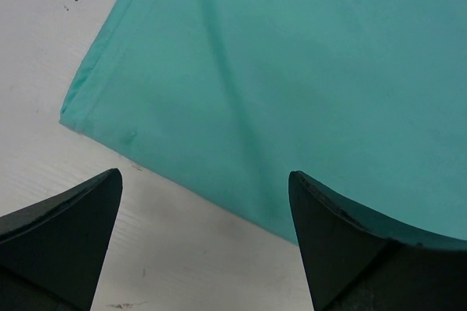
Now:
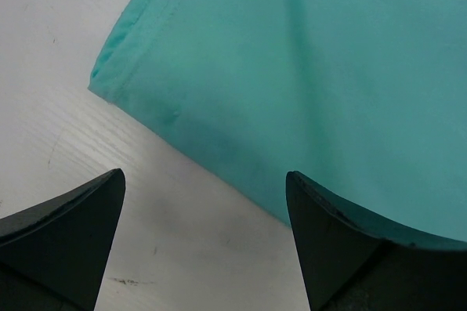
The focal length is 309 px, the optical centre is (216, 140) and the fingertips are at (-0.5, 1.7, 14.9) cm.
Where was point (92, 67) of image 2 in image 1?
[61, 106]
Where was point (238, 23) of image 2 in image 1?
[175, 60]
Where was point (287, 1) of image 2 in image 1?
[211, 41]
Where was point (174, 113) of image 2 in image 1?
[132, 133]
